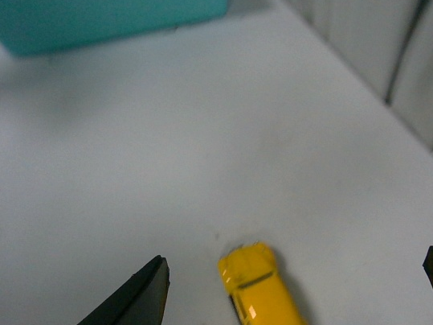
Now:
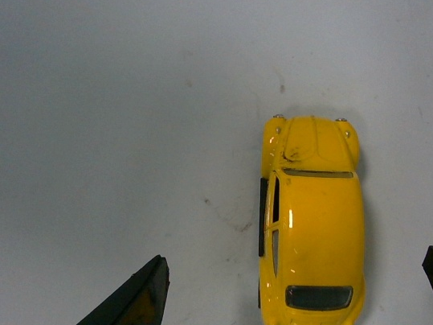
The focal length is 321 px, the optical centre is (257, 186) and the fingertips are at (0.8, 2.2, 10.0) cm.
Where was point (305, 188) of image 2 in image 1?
[253, 291]
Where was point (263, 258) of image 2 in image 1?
out of view
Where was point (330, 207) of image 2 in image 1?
[269, 295]
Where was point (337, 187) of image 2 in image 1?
[268, 283]
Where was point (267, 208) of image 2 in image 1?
[239, 312]
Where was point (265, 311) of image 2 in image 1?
out of view
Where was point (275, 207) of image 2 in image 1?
[242, 309]
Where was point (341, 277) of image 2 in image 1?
out of view
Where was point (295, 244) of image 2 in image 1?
[260, 324]
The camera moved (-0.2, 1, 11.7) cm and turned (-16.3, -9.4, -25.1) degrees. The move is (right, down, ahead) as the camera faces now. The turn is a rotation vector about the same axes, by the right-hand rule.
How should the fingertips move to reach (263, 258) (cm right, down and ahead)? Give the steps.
Match in image 1: out of view, so can't triangulate
Depth ≈ 13.9 cm
Right of the camera = (x − centre x) × depth / focal length = (263 − 257) × 13.9 / 321 = 0.3 cm
Down from the camera = (y − centre y) × depth / focal length = (258 − 186) × 13.9 / 321 = 3.1 cm
From the fingertips = (right, down, depth) − fingertips = (0.3, 3.1, 13.9) − (0.8, 2.2, 10.0) = (-0.5, 0.9, 3.9) cm
If I closed now, would that point be between the fingertips? no
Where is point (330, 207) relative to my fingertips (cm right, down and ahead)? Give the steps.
Match in image 1: (269, 295)
Lens distortion: small
With the camera's turn undone = (269, 295) rotated by (16.3, 9.4, 25.1) degrees = (293, 209)
Shift in x = 293 − 330 = -37 px
Pixels from centre = 293 − 257 = 36 px
Depth = (focal length × move right − pixels from centre × move ahead) / shift = (321 × (-0.2) − 36 × 11.7) / (-37) = (-64.2 − 421.2) / (-37) = -485.4 / (-37) = 13.1 cm
Right of the camera = (x − centre x) × depth / focal length = (330 − 257) × 13.1 / 321 = 3.0 cm
Down from the camera = (y − centre y) × depth / focal length = (207 − 186) × 13.1 / 321 = 0.9 cm
From the fingertips = (right, down, depth) − fingertips = (3.0, 0.9, 13.1) − (0.8, 2.2, 10.0) = (2.2, -1.3, 3.1) cm
If I closed now, would that point be between the fingertips? no
